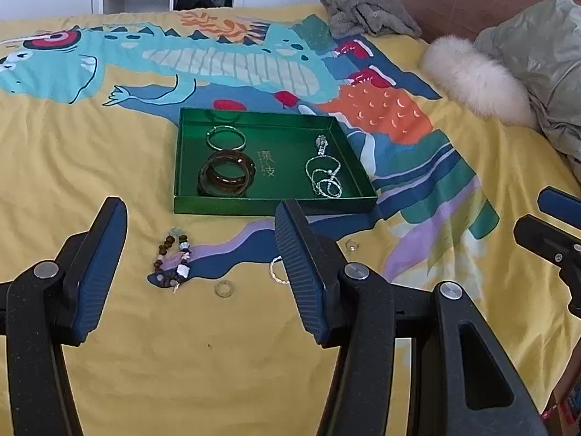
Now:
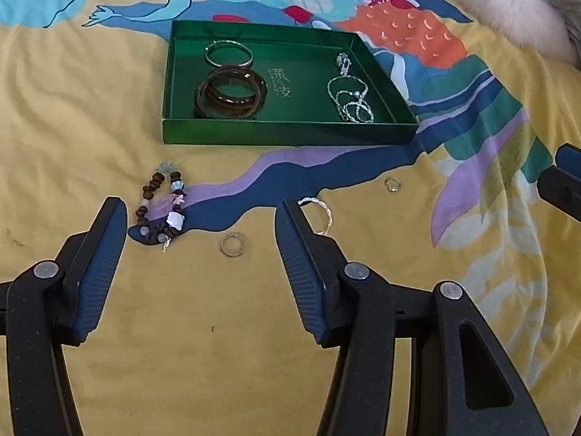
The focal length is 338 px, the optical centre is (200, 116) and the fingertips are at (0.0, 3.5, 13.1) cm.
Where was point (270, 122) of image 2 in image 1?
[256, 199]
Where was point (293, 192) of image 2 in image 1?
[270, 252]
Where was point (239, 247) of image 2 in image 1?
[229, 290]
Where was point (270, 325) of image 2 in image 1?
[253, 347]
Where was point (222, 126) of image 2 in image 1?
[219, 201]
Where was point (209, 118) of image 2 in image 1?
[209, 196]
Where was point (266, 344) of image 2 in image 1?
[251, 361]
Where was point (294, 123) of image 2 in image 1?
[275, 200]
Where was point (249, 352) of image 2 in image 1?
[238, 366]
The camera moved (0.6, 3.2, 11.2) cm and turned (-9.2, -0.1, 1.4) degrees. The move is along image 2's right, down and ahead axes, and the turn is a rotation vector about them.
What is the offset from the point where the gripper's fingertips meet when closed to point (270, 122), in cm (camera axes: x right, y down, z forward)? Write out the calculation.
In image 1: (256, 199)
Lens distortion: too large to triangulate
Depth ~ 33.0 cm
Right of the camera = (x - centre x) * depth / focal length = (270 - 200) * 33.0 / 338 = 6.8 cm
Down from the camera = (y - centre y) * depth / focal length = (122 - 116) * 33.0 / 338 = 0.6 cm
From the fingertips = (right, down, depth) - fingertips = (6.8, 0.6, 33.0) - (0.0, 3.5, 13.1) = (6.8, -2.9, 19.9) cm
If I closed now, would that point be between the fingertips? no
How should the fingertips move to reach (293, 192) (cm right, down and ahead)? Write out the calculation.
In image 1: (270, 252)
Lens distortion: too large to triangulate
Depth ~ 30.4 cm
Right of the camera ~ 8.7 cm
Down from the camera ~ 7.2 cm
From the fingertips = (right, down, depth) - fingertips = (8.7, 7.2, 30.4) - (0.0, 3.5, 13.1) = (8.7, 3.7, 17.3) cm
If I closed now, would that point be between the fingertips? no
